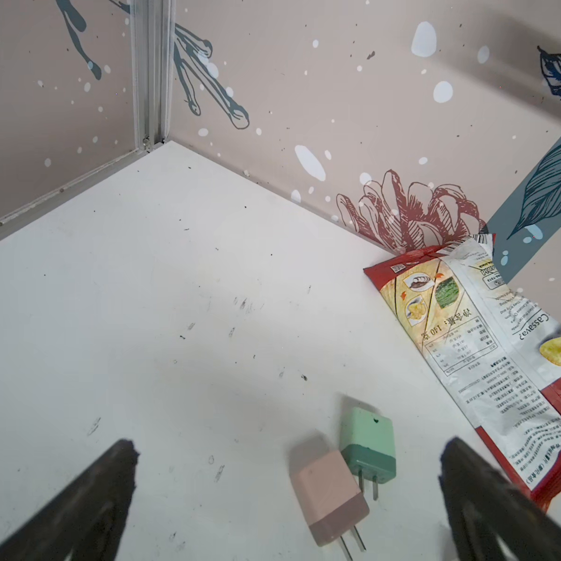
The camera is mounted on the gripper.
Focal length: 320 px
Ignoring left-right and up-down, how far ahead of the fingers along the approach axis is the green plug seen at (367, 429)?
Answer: Approx. 12.3cm.
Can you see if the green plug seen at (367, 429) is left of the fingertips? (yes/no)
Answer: No
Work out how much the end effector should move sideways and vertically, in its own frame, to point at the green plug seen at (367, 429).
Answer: Right: 7.2cm and down: 14.4cm.
